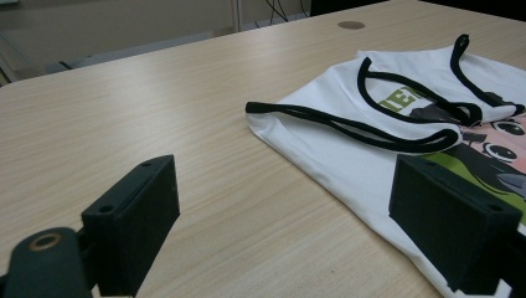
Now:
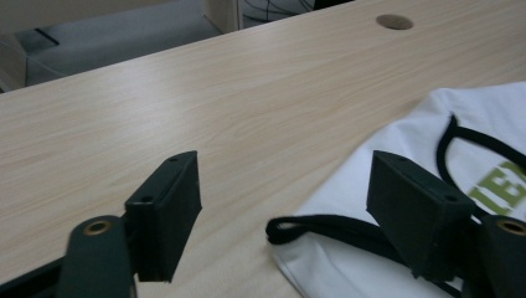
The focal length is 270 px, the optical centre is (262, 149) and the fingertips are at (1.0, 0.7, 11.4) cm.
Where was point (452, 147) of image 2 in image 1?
[372, 81]
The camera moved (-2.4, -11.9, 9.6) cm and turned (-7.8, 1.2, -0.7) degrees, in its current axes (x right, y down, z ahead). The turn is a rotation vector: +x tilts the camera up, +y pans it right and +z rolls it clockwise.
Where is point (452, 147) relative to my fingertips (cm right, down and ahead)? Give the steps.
In image 1: (372, 81)
Lens distortion: small
With the camera's turn undone = (372, 81) rotated by (7.8, -1.2, 0.7) degrees = (371, 42)
Disparity in y = 42 - 147 = -105 px
Pixels from centre = 42 - 149 = -107 px
Depth = (focal length * move down - pixels from centre * move ahead) / disparity = (270 * (-11.9) - (-107) * 9.6) / (-105) = (-3213 - (-1027.2)) / (-105) = -2185.8 / (-105) = 20.8 cm
Right of the camera = (x - centre x) * depth / focal length = (452 - 262) * 20.8 / 270 = 14.6 cm
Down from the camera = (y - centre y) * depth / focal length = (147 - 149) * 20.8 / 270 = -0.2 cm
Offset = (right, down, depth) - fingertips = (14.6, -0.2, 20.8) - (1.0, 0.7, 11.4) = (13.6, -0.9, 9.4) cm
If I closed now, would that point be between the fingertips? no
